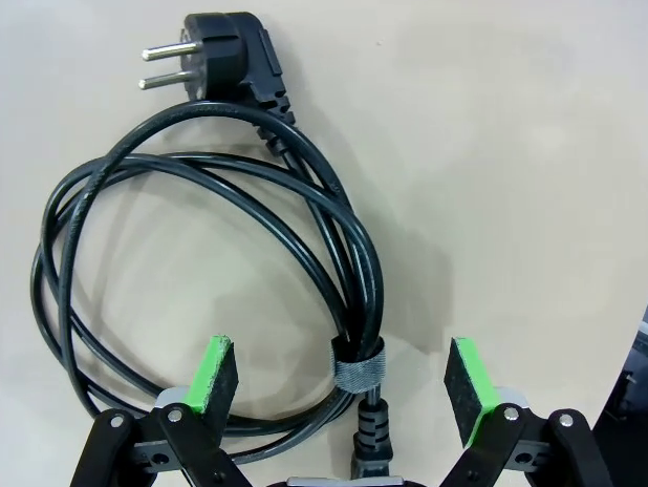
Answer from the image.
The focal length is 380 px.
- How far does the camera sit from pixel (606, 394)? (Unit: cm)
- around 16.5 centimetres
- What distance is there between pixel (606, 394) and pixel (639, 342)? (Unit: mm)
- around 1019 millimetres
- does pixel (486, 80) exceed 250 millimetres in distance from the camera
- no
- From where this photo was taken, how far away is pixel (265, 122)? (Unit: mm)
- around 122 millimetres
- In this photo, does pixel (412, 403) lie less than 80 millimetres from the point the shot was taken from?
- no
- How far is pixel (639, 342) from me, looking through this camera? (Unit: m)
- around 0.812 metres
